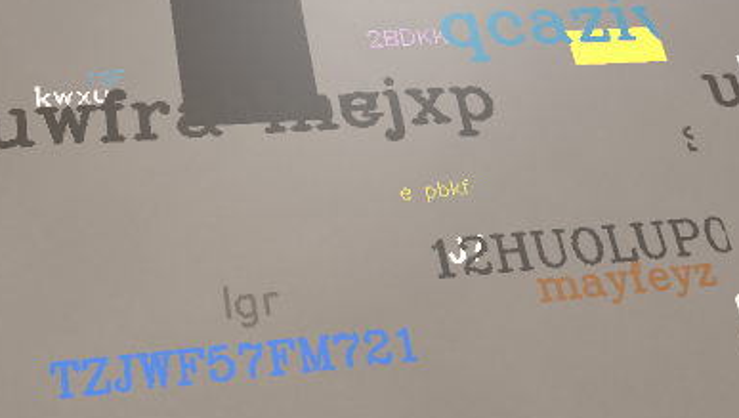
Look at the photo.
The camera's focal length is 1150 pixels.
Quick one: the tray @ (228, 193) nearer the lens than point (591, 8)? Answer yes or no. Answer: Yes
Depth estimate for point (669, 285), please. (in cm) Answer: Roughly 18.7 centimeters
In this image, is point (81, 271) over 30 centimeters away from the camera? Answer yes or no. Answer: No
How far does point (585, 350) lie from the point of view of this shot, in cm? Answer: Roughly 17.9 centimeters
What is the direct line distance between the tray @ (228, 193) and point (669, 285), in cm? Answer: Roughly 7.1 centimeters
